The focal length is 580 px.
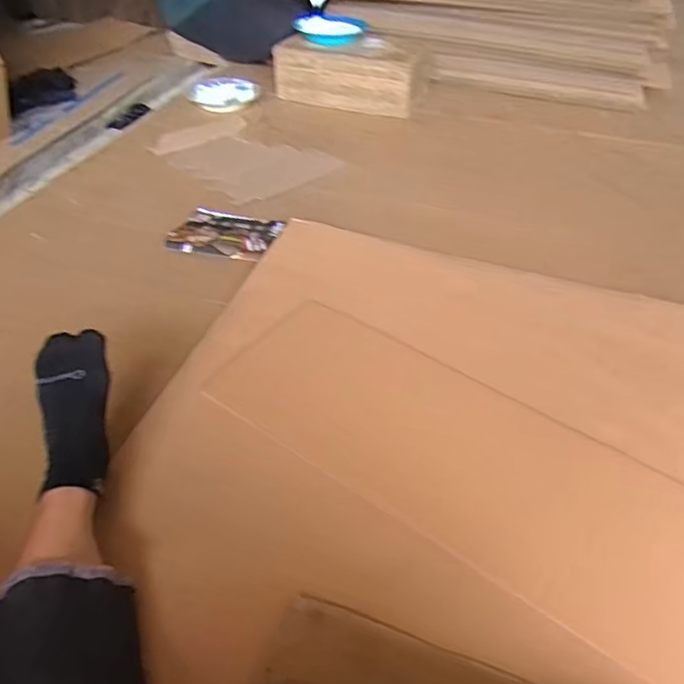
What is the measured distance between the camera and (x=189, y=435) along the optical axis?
0.79m

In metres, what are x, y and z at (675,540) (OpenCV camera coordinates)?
(0.401, 0.239, 0.696)

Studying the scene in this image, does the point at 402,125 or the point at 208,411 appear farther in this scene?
the point at 402,125

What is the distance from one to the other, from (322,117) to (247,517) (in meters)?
1.16

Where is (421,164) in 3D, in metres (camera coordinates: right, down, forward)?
(0.191, -0.424, 1.382)

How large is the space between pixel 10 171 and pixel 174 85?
0.67m

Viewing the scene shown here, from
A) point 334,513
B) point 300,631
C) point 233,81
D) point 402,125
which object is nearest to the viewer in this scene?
point 300,631

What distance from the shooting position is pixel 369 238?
1100 mm

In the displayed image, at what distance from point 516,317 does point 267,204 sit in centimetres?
54.4

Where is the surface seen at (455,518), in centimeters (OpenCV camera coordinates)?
(15.1, 23.5, 76.9)

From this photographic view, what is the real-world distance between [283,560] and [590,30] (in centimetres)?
158.6

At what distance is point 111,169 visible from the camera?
4.332 feet

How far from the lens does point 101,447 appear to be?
0.69m

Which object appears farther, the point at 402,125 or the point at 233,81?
the point at 233,81

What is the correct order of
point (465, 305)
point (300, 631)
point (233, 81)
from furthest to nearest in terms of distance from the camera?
point (233, 81), point (465, 305), point (300, 631)

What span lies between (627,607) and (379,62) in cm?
137.5

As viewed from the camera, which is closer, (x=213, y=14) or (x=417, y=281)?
(x=417, y=281)

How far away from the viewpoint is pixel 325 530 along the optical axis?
2.528 feet

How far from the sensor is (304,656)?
575 millimetres

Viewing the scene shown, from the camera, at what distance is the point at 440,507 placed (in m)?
0.78

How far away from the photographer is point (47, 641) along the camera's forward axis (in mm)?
517

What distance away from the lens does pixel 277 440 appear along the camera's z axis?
32.50 inches

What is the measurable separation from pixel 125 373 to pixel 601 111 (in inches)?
55.91
